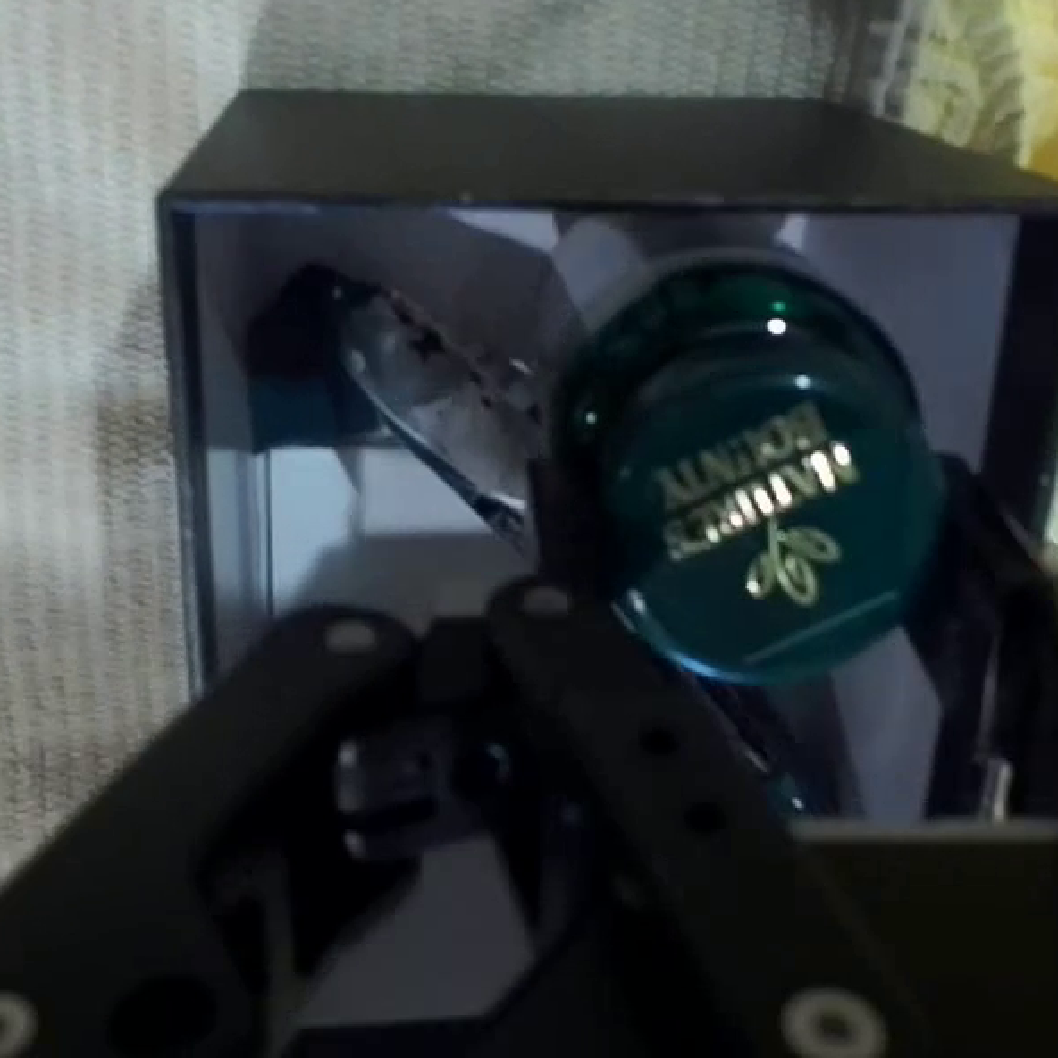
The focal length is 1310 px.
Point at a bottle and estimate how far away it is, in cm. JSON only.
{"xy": [735, 411], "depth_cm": 14.4}
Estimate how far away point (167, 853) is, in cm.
9.1
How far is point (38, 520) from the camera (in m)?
0.282
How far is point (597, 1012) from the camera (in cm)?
8.1
